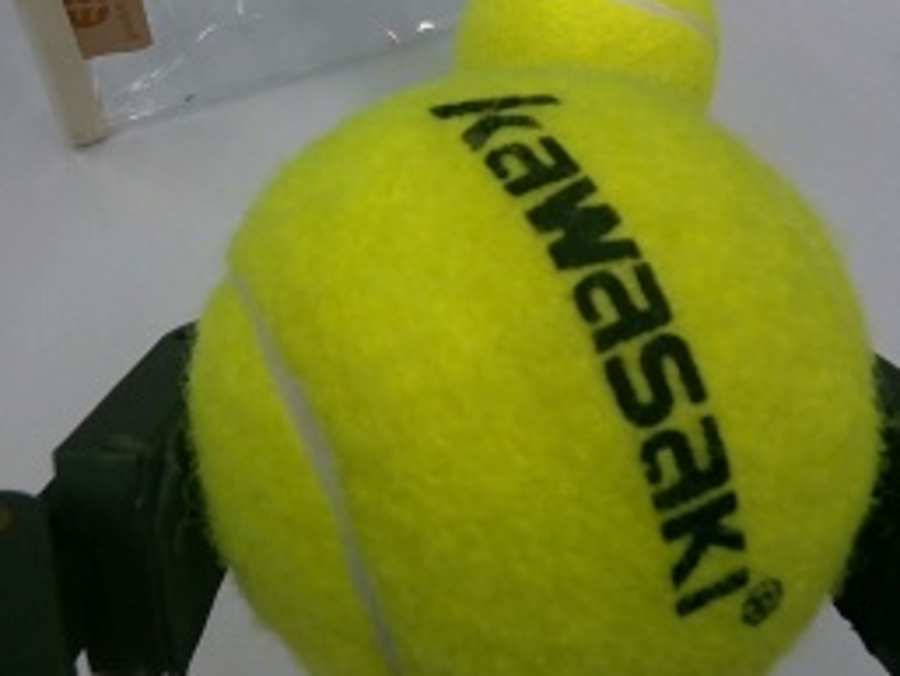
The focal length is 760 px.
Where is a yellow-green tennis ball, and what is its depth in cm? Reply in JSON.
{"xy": [534, 408], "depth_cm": 5.3}
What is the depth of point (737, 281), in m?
0.06
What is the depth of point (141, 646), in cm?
7.2
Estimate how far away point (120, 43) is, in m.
0.19
